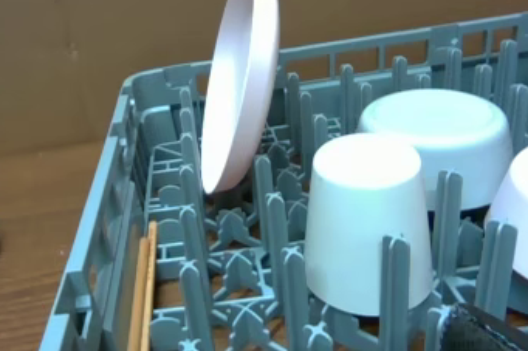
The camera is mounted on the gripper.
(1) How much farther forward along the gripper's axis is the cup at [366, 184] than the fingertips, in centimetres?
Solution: 15.2cm
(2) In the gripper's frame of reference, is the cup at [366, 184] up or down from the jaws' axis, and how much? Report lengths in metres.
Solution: 0.053m down
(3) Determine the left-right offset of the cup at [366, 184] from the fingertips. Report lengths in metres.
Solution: 0.084m right
